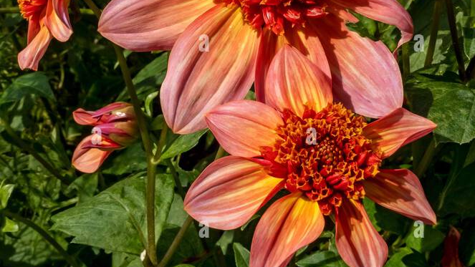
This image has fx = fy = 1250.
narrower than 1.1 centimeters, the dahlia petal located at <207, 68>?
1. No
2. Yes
1
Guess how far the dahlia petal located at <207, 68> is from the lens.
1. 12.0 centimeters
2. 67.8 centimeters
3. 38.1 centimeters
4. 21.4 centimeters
3
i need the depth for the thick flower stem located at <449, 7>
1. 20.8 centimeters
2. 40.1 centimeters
2
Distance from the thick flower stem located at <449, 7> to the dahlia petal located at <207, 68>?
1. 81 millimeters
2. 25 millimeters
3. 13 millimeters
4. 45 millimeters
1
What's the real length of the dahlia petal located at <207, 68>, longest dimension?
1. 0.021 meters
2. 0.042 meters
2
